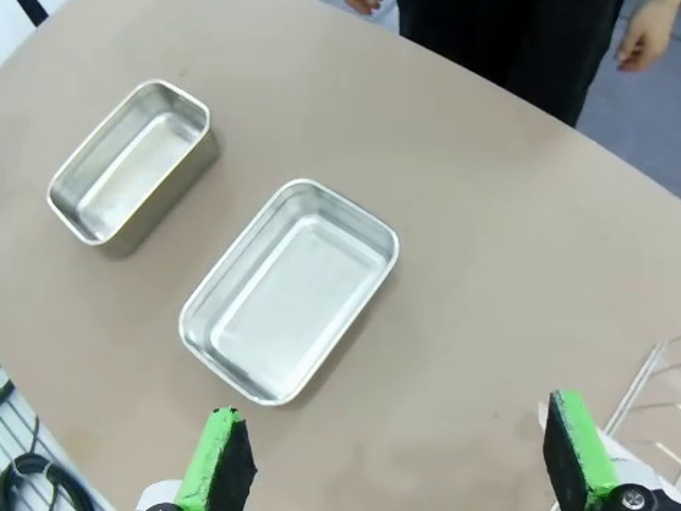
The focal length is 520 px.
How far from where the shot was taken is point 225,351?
0.479 metres

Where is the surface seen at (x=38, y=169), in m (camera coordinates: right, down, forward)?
(-0.395, -0.116, 0.602)

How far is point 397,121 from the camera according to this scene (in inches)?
21.70

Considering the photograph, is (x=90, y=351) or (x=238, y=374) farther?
(x=90, y=351)

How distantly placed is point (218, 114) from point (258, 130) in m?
0.059

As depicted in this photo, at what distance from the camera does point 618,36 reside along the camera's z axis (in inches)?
64.94

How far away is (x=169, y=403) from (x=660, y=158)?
64.66 inches

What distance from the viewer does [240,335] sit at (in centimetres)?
48.3

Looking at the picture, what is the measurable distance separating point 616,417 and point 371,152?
35.5 cm

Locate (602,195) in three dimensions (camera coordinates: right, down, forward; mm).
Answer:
(266, -65, 490)

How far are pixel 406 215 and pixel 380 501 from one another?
267mm

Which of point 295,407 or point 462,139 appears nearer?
point 295,407

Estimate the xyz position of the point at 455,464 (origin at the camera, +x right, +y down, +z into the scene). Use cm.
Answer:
(9.6, 17.7, 41.4)

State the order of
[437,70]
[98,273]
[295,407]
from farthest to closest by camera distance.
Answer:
[437,70], [98,273], [295,407]

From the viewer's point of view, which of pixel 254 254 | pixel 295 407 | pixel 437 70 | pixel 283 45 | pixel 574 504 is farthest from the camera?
pixel 283 45

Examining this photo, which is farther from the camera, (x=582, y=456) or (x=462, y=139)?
(x=462, y=139)

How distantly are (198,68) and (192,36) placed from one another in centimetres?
6.6

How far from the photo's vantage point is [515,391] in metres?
0.430

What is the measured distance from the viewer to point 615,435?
0.401 metres

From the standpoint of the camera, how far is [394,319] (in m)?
0.470

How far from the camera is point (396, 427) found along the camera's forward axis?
1.421 ft

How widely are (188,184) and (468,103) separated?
12.38 inches

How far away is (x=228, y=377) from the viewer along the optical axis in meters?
0.417
